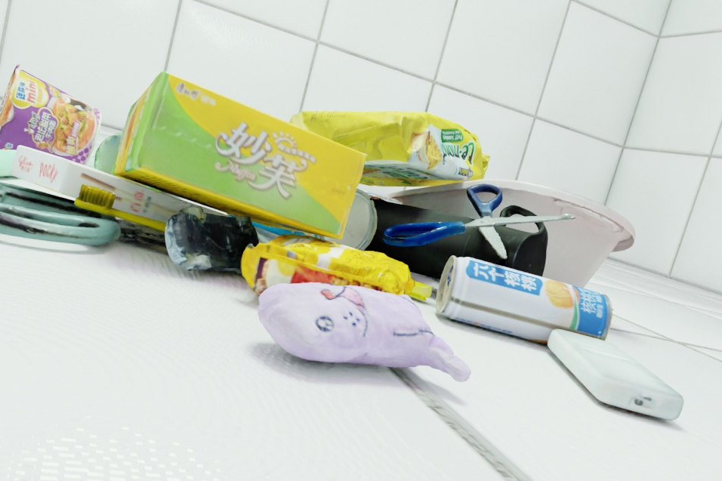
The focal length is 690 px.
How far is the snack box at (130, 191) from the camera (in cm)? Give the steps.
Edges: (18, 146), (225, 214)
True size parallel to the image plane ≈ 17.9 cm
Size in pixels = sqrt((225 - 18)^2 + (214 - 146)^2) = 218 px
Distance from the camera = focal length * true size / size in pixels = 690 * 17.9 / 218 = 56.7 cm
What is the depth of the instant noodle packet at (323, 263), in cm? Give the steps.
Edges: (246, 281), (430, 288)
True size parallel to the image plane ≈ 13.1 cm
Size in pixels = sqrt((430 - 246)^2 + (288 - 281)^2) = 184 px
Distance from the camera = focal length * true size / size in pixels = 690 * 13.1 / 184 = 49.1 cm
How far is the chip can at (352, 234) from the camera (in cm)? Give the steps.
Edges: (260, 240), (374, 206)
True size parallel to the image plane ≈ 12.6 cm
Size in pixels = sqrt((374 - 260)^2 + (240 - 206)^2) = 119 px
Distance from the camera = focal length * true size / size in pixels = 690 * 12.6 / 119 = 73.1 cm
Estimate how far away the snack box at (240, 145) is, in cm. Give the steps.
Edges: (127, 117), (355, 195)
True size parallel to the image plane ≈ 19.6 cm
Size in pixels = sqrt((355 - 127)^2 + (195 - 117)^2) = 241 px
Distance from the camera = focal length * true size / size in pixels = 690 * 19.6 / 241 = 56.1 cm
